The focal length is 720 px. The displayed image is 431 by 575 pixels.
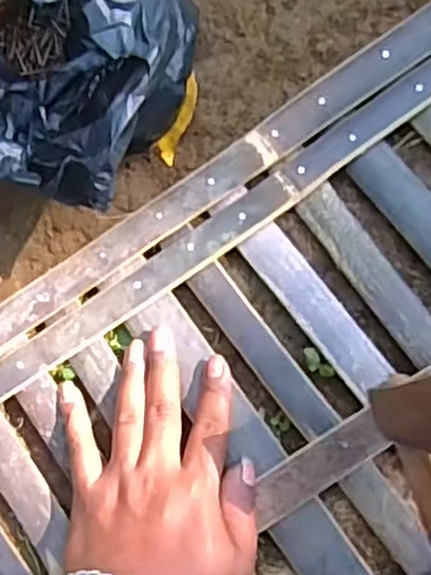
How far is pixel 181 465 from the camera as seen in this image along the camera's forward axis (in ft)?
1.39

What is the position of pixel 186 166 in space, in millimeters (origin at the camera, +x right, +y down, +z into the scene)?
(-22, -82, 497)

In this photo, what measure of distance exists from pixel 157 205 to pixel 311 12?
17.2 cm

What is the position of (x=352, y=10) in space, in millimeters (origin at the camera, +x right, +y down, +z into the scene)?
(88, -185, 515)

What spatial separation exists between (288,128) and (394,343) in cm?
15.0

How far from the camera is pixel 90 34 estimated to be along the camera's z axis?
1.279 feet

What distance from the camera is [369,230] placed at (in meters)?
0.49

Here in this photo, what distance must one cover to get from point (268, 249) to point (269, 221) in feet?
0.06

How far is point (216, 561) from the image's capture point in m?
0.40

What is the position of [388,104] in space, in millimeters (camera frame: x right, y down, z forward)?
(105, -114, 483)

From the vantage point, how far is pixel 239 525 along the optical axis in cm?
41.6

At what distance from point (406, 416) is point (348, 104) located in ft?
0.68

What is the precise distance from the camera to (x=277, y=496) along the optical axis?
1.442 feet

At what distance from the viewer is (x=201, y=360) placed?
1.509ft

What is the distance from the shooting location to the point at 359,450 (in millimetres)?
447

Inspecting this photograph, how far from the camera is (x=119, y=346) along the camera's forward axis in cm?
46.9

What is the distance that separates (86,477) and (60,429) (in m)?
0.04

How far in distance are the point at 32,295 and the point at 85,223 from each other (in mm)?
64
